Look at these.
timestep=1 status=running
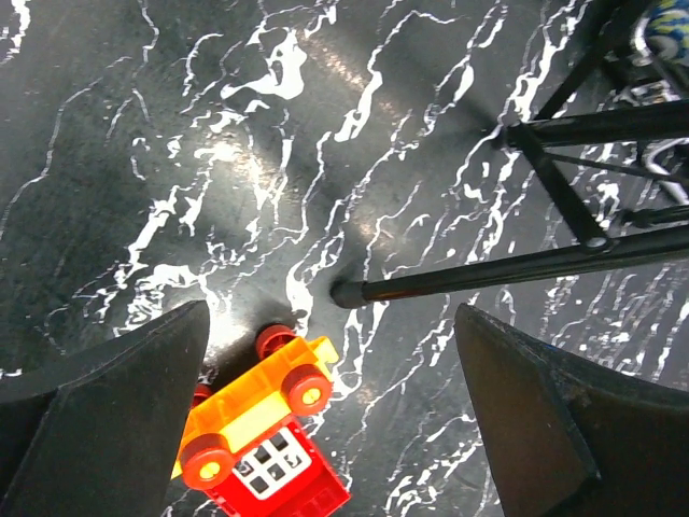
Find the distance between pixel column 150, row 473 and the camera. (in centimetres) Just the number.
10.4

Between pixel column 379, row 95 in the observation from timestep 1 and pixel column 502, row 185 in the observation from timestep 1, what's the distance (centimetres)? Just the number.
12.3

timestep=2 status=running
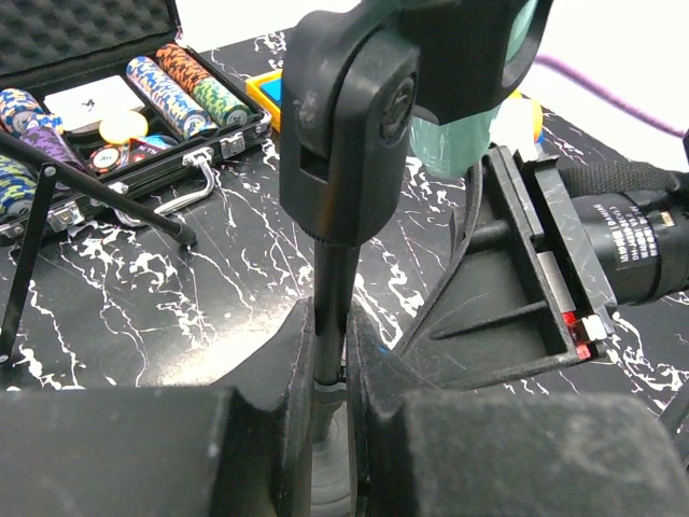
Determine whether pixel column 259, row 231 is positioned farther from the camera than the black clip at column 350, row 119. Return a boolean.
true

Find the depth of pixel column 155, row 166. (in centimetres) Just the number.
41.8

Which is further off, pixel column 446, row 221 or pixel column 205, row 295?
pixel column 446, row 221

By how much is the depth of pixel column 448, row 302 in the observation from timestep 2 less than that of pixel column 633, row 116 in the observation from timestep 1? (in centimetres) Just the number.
4.2

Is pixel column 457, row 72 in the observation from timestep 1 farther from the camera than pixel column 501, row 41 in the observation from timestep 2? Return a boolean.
true

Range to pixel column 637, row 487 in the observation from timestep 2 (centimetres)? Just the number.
3.0

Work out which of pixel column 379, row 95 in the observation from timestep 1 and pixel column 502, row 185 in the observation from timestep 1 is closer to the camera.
pixel column 379, row 95 in the observation from timestep 1

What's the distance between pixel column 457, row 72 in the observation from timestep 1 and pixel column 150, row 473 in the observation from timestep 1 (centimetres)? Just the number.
29.6

